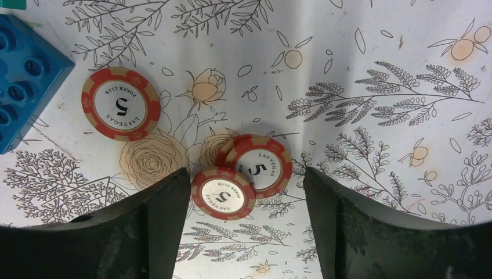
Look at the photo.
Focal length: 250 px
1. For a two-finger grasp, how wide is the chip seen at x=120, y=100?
roughly 1.6in
